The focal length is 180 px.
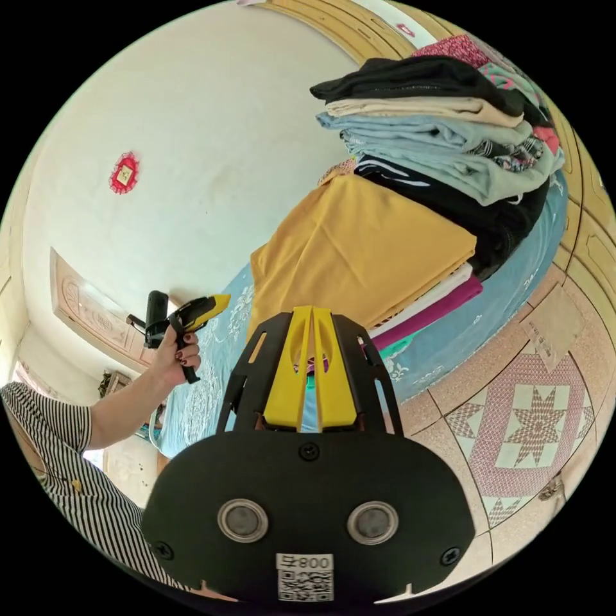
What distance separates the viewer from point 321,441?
4.7 cm
